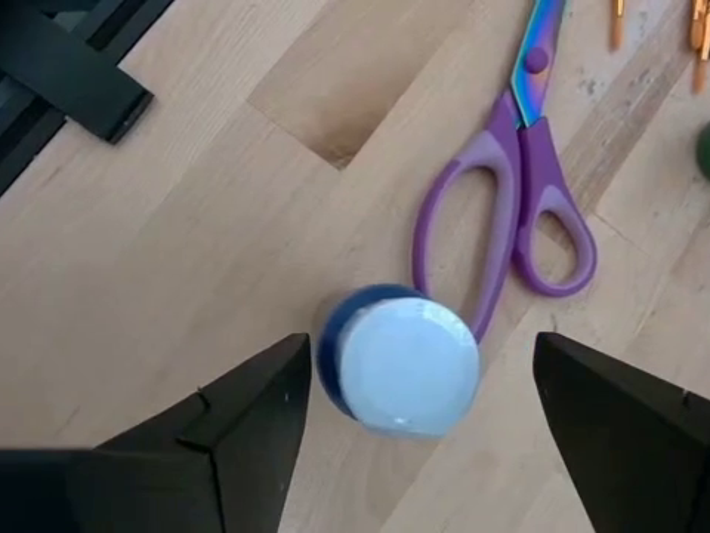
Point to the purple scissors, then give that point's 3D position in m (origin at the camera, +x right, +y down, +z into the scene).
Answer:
[514,208], at (0.063, -0.023, 0.187)

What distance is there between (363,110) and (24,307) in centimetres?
14.8

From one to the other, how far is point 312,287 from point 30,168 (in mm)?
114

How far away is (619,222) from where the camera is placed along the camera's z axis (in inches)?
7.99

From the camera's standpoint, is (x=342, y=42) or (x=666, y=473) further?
(x=342, y=42)

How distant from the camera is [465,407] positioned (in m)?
0.09

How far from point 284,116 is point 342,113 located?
2.3cm

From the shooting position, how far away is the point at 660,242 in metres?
0.20

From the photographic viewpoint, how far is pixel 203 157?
189mm

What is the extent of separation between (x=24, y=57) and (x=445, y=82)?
0.525 ft

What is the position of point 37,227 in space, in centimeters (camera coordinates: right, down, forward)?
(-11.8, -1.4, 18.1)

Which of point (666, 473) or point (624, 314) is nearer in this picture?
point (666, 473)

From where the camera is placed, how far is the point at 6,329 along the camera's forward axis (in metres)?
0.18

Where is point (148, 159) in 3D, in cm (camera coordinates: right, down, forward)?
(-7.9, -4.1, 18.7)

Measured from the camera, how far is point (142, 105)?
0.18 metres

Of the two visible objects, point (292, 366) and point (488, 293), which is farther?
point (488, 293)

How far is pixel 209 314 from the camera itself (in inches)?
7.26

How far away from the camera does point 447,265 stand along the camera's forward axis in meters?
0.19
